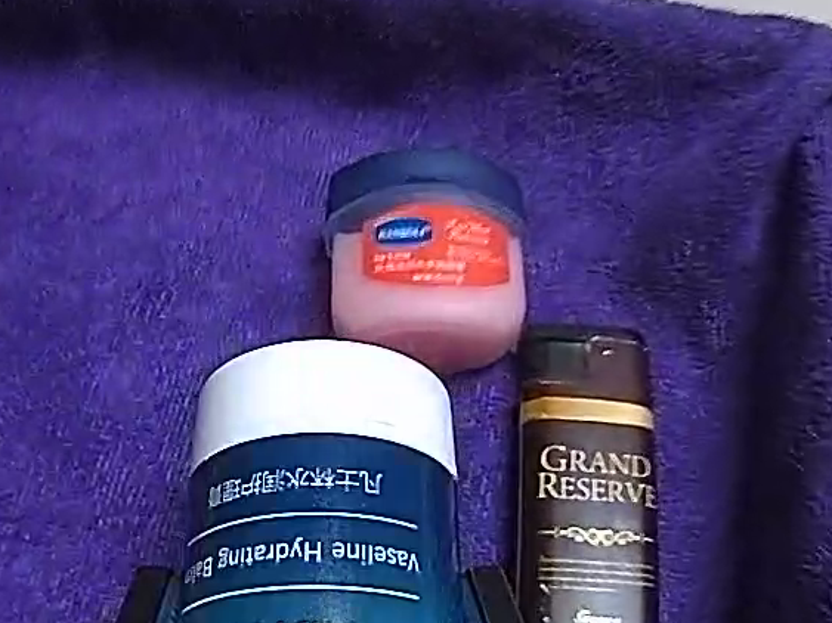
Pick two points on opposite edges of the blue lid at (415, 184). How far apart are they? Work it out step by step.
Actual size ≈ 3.3 cm
Opposite edges: (330, 180), (520, 191)
Size in the image = √((520 − 330)² + (191 − 180)²) = 190 px
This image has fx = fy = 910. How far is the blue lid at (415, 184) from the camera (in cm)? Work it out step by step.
Depth = focal length × actual size / size in the image = 910 × 3.3 / 190 = 15.8 cm
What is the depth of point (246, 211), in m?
0.18
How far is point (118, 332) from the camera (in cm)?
16.4
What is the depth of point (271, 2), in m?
0.17
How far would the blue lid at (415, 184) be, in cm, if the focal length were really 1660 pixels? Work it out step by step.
Depth = focal length × actual size / size in the image = 1660 × 3.3 / 190 = 28.8 cm
